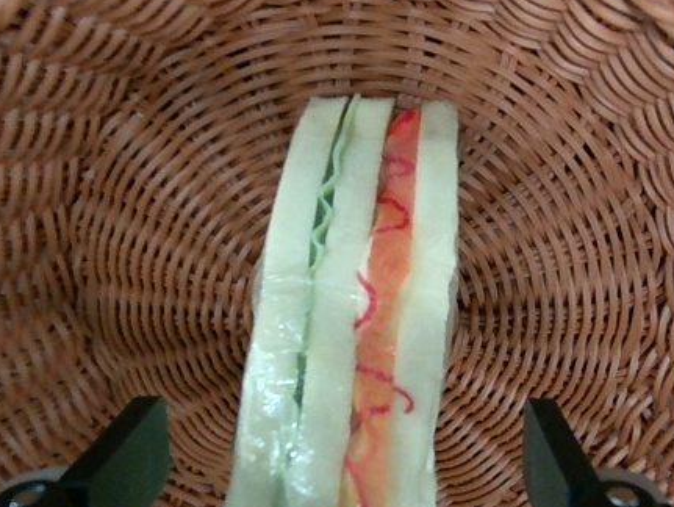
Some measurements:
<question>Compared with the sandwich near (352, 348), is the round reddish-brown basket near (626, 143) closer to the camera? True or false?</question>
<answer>False</answer>
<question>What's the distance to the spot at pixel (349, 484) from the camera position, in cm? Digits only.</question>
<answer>14.1</answer>
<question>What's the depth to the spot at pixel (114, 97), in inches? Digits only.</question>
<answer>8.3</answer>
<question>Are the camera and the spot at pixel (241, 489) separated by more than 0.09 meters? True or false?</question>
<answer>True</answer>
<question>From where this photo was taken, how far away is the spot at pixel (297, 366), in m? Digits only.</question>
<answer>0.151</answer>
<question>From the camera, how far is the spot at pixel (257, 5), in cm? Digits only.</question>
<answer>19.2</answer>
